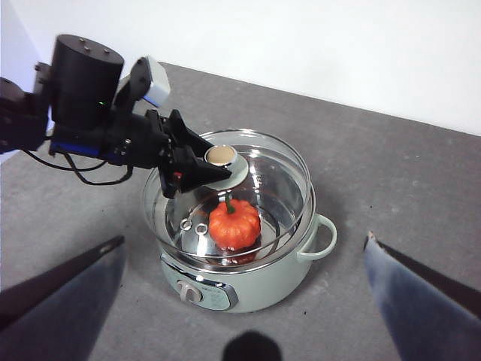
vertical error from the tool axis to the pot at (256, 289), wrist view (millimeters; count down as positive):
225
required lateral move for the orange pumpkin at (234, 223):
left
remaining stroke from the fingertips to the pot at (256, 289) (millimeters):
248
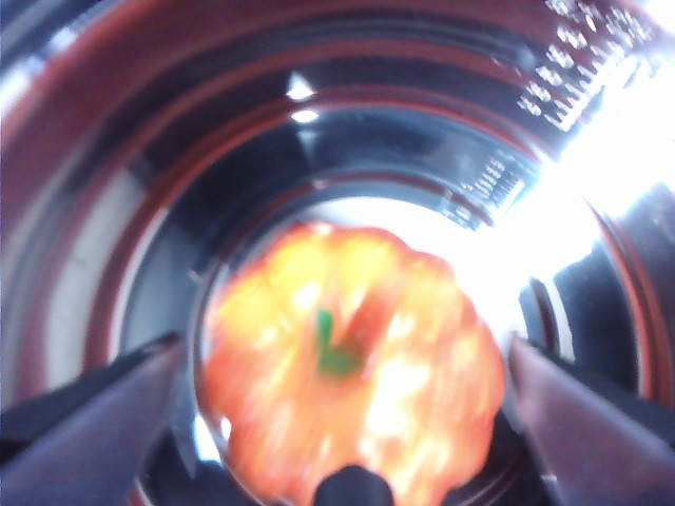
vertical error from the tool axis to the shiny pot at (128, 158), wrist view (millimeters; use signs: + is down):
-41
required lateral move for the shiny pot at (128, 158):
left
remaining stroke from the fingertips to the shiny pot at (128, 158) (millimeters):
58
